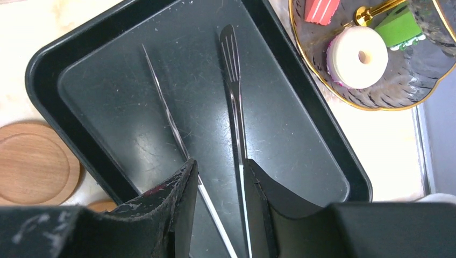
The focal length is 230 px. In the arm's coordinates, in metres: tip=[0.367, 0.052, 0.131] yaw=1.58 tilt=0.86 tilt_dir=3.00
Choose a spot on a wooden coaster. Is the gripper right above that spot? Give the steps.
Wooden coaster: at (40, 166)
Going straight down, the gripper lands at: (205, 146)
Offset right in the image ≈ -0.165 m
Offset up in the image ≈ -0.017 m
Image right, in the arm's axes = (cos(yaw), sin(yaw)) = (cos(1.58), sin(1.58)) = (-0.009, 1.000)
Image up, in the arm's axes = (-sin(yaw), cos(yaw)) = (-1.000, -0.009)
Move = offset right × image right + offset up × image up = -0.165 × (-0.009, 1.000) + (-0.017) × (-1.000, -0.009) = (0.018, -0.165) m
Goal = tip + move = (0.367, 0.052) + (0.018, -0.165) = (0.385, -0.113) m
Distance to move = √(0.018² + (-0.165)²) = 0.166 m
Lined up (within 0.02 m)? 0.166 ≥ 0.02, so no
